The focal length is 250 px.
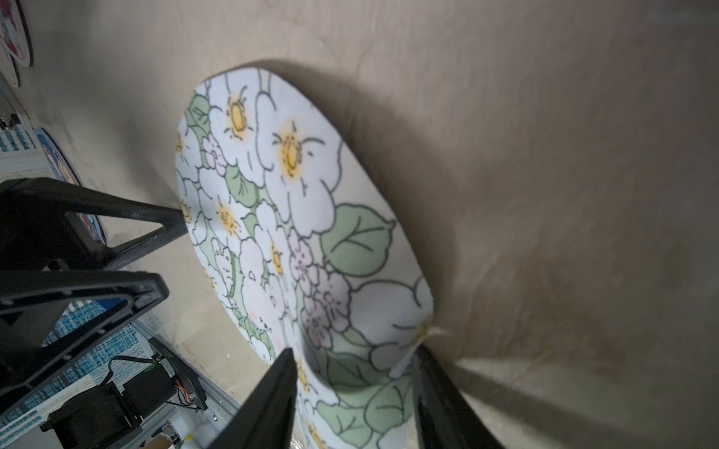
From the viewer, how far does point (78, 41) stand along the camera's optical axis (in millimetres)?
153

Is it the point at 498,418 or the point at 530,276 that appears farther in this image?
the point at 498,418

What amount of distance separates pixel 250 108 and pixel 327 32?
0.037 m

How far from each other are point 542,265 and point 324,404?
0.091m

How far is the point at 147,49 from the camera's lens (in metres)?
0.115

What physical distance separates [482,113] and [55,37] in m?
0.276

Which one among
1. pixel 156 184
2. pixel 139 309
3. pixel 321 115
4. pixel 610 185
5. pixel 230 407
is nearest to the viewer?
pixel 610 185

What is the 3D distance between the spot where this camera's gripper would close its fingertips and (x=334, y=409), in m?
0.019

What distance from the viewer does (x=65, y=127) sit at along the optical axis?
0.822ft

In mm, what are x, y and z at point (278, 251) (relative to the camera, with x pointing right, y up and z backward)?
(-31, -11, -102)

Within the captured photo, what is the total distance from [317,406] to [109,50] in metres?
0.197

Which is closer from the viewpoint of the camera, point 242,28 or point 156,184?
point 242,28

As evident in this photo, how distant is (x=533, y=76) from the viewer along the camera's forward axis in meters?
0.048

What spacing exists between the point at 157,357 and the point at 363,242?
0.571 m

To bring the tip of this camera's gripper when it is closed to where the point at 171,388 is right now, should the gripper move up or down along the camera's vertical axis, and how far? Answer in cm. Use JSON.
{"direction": "down", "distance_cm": 20.7}

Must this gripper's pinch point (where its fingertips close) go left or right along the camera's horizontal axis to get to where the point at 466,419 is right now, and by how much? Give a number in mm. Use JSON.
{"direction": "right", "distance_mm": 27}

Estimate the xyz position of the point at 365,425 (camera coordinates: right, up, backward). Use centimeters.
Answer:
(0.4, -7.2, -9.6)

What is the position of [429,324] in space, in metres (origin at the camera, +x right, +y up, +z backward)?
(0.024, -0.030, -0.080)

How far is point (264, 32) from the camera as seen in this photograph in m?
0.076

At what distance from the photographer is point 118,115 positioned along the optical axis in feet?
0.537

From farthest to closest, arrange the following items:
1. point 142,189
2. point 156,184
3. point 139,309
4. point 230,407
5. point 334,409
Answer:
point 230,407, point 142,189, point 156,184, point 139,309, point 334,409

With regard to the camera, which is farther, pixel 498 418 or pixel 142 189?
pixel 142 189

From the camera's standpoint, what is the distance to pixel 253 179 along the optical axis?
0.333 ft

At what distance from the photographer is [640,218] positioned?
4.8cm

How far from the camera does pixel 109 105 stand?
165 mm

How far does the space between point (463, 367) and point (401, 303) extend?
0.114 feet

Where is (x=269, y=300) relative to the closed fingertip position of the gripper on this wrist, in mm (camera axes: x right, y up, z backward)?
(-45, 13, -38)
